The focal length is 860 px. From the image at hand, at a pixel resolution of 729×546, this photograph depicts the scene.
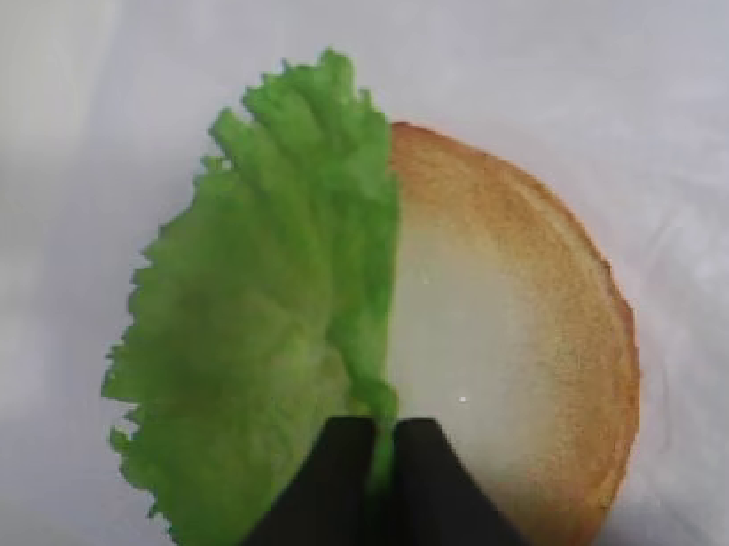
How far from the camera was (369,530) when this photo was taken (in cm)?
10.7

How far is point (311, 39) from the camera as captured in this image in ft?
0.633

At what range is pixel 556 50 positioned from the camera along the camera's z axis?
0.574 feet

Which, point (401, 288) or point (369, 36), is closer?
point (401, 288)

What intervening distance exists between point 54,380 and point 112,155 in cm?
5.6

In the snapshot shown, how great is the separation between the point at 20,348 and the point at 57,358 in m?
0.011

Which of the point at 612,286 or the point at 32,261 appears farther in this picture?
the point at 32,261

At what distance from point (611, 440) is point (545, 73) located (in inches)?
2.91

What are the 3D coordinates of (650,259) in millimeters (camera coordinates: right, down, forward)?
(55, -3, 167)

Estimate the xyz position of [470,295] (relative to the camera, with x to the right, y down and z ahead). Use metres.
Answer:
(0.020, 0.004, 0.162)

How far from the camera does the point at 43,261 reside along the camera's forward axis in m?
0.215

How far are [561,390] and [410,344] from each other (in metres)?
0.030

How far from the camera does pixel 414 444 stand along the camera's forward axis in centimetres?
10.7

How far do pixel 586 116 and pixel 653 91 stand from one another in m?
0.013

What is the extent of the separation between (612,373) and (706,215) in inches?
1.43

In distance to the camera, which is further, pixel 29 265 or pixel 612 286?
pixel 29 265

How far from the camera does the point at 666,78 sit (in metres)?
0.168

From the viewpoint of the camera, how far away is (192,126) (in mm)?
202

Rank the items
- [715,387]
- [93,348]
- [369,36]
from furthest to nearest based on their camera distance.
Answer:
[93,348]
[369,36]
[715,387]

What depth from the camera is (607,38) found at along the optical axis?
17.2cm

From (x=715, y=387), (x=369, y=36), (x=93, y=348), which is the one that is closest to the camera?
(x=715, y=387)

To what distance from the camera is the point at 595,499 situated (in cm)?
15.9

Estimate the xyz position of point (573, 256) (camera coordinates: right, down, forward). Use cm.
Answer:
(3.9, -0.3, 15.8)
